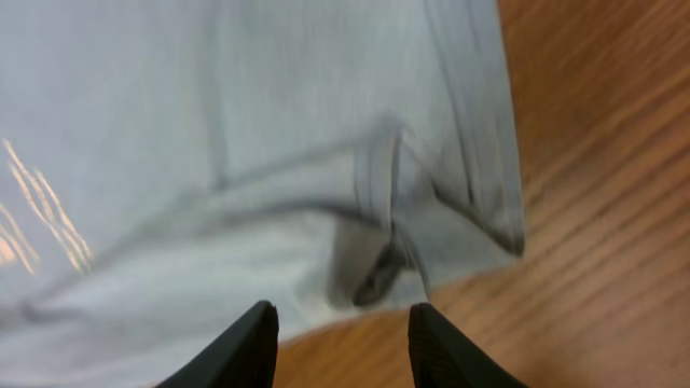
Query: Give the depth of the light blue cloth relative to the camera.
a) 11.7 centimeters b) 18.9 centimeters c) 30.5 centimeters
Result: b
